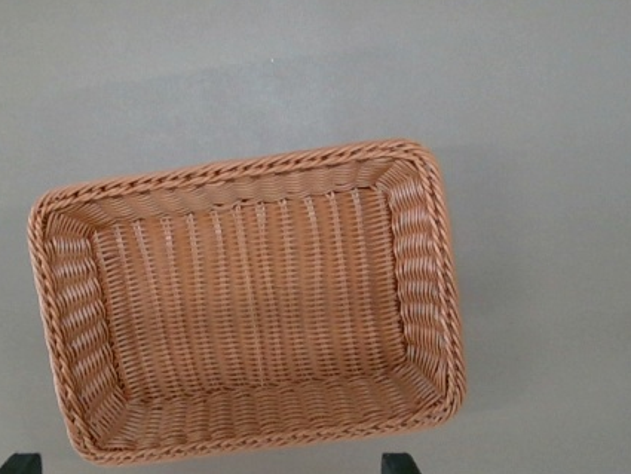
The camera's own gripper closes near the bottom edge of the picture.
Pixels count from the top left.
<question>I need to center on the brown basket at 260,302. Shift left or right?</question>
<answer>right</answer>
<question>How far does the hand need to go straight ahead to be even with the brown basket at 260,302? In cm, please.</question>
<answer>37 centimeters</answer>
